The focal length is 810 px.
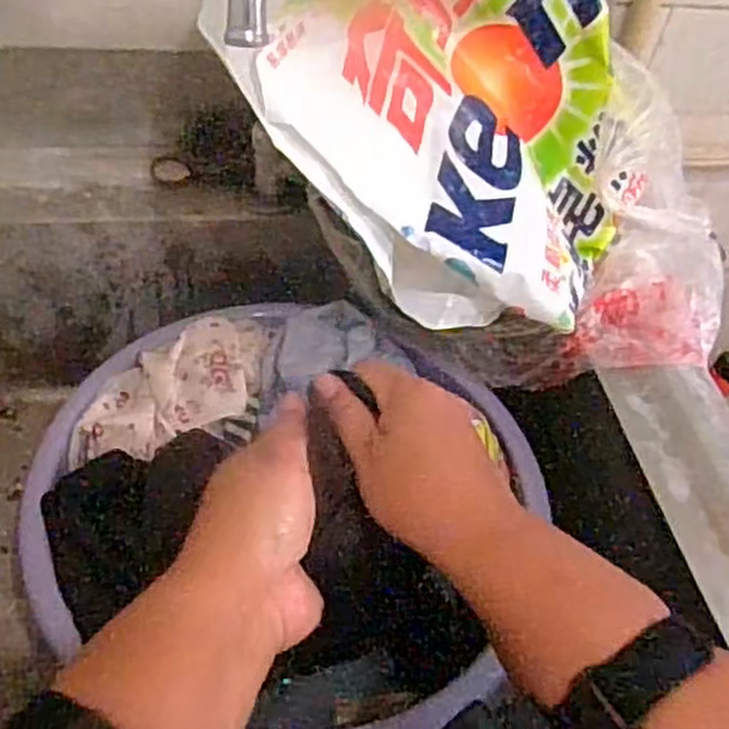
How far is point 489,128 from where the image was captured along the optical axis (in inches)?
21.76

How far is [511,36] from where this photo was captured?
0.55m

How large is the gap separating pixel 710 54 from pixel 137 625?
64.6 centimetres

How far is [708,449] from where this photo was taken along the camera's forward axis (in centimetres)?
50.3

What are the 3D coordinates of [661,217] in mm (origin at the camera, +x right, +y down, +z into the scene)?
(212, -106, 587)

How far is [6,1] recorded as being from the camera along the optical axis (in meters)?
0.80

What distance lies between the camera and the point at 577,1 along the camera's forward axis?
1.751ft

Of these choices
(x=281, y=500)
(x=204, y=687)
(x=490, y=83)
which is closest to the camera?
(x=204, y=687)

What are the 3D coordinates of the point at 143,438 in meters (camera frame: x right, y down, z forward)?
(-0.149, 0.049, 0.537)

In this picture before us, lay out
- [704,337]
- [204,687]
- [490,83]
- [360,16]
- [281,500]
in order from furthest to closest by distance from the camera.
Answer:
[704,337] > [490,83] > [360,16] > [281,500] > [204,687]

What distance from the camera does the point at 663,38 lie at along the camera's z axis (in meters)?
0.67

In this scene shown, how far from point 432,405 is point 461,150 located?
0.21m

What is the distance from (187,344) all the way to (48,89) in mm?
228

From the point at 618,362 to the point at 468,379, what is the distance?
0.352ft

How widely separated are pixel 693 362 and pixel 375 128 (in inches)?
10.26

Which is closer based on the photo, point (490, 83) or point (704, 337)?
point (490, 83)

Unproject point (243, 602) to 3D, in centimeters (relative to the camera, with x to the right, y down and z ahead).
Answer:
(-5.1, 9.9, 34.1)

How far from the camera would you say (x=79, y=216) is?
585mm

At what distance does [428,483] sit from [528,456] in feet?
0.65

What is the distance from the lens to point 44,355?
0.68m

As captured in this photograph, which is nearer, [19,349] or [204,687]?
[204,687]

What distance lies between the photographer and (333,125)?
48.8cm

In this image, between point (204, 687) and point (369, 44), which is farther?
point (369, 44)
